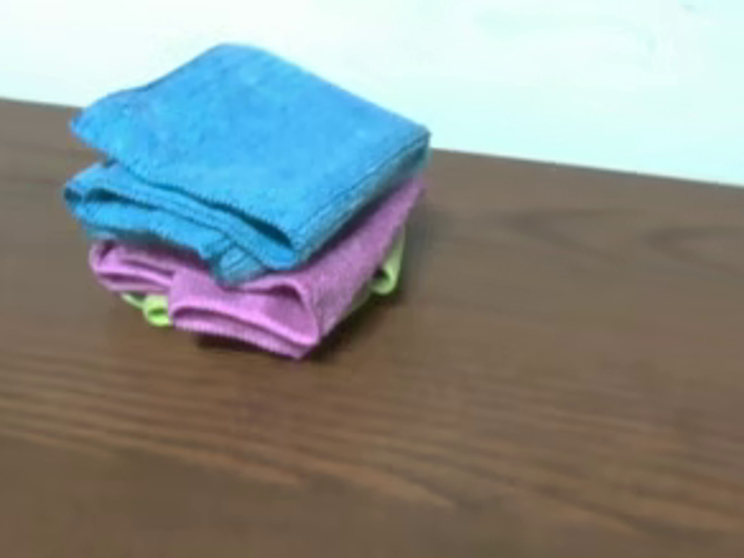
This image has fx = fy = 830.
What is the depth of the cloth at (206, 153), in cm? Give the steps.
Physical size ≈ 12.9 cm
Edges: (88, 107), (354, 210)
Size in pixels = √((354 - 88)² + (210 - 107)²) = 285 px
Distance from the camera = focal length · physical size / size in pixels = 830 · 12.9 / 285 = 37.6 cm
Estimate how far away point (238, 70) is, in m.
0.424
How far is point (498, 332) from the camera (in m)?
0.427
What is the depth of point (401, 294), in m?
0.449
